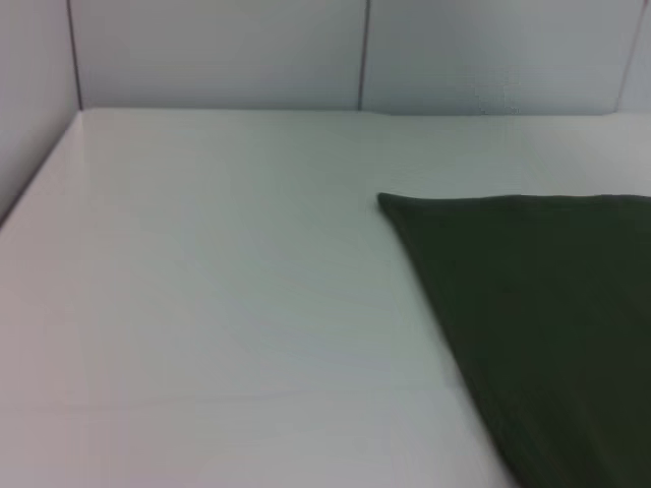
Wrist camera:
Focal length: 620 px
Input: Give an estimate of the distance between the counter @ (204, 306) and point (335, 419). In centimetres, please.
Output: approx 14 cm
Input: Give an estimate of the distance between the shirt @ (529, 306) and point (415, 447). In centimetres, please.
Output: approx 17 cm
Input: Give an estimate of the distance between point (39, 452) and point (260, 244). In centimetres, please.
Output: approx 25 cm
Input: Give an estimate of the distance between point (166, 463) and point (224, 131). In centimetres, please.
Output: approx 53 cm
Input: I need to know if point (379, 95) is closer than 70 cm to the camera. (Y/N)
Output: N
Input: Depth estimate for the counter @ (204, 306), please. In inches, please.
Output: Roughly 17 in.
